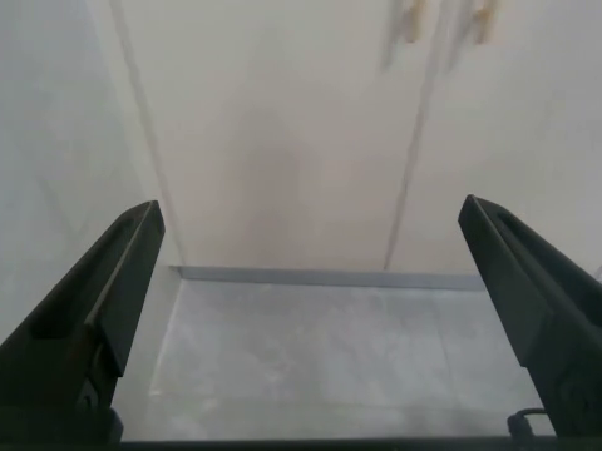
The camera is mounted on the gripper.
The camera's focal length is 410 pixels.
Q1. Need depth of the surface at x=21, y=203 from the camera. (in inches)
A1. 14.9 in

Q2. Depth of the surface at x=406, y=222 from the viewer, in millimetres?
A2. 712 mm

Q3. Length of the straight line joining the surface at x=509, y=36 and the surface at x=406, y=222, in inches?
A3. 12.4 in

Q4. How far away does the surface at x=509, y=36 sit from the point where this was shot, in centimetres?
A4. 50.7 cm

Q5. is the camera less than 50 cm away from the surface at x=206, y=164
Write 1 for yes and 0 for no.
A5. 0

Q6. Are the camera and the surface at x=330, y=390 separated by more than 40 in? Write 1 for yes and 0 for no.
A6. 0

